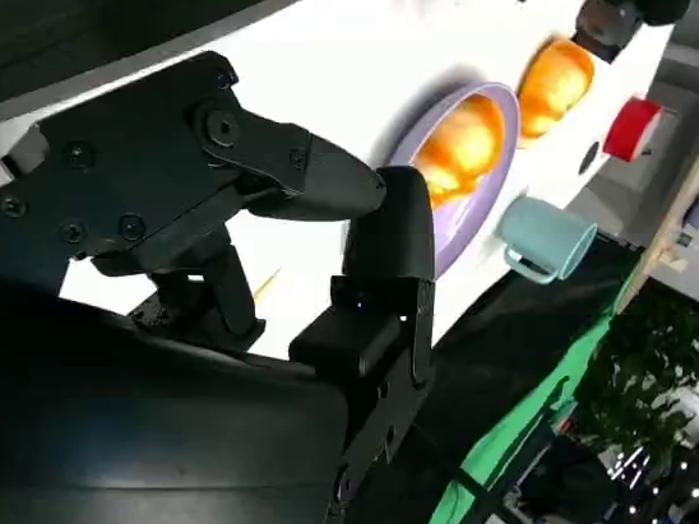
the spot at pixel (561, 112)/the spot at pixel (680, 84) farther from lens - The spot at pixel (680, 84)
